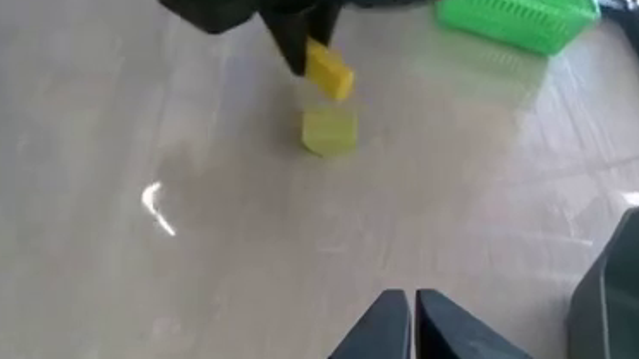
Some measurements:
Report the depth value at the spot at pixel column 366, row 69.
Approximately 46 centimetres.
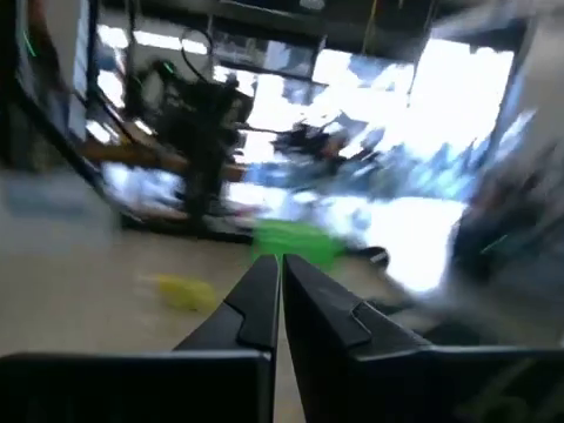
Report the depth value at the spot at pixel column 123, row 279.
Approximately 51 centimetres.
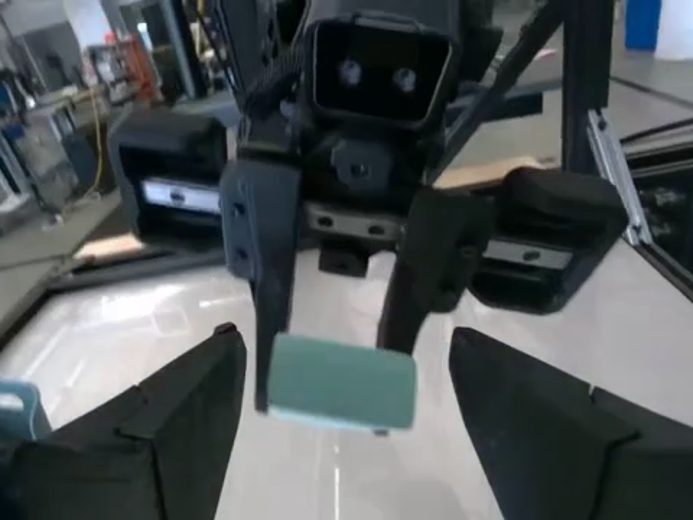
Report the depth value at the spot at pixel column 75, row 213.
Approximately 383 centimetres.
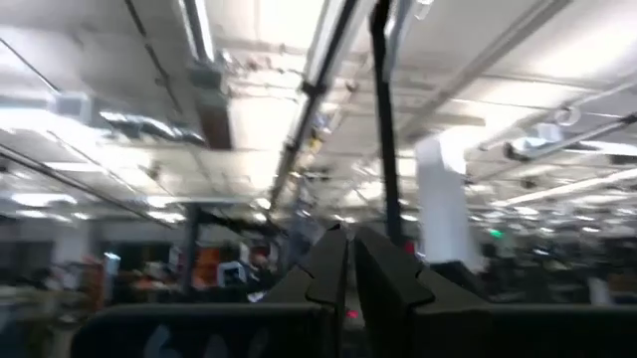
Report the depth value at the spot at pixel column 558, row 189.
Approximately 406 centimetres.
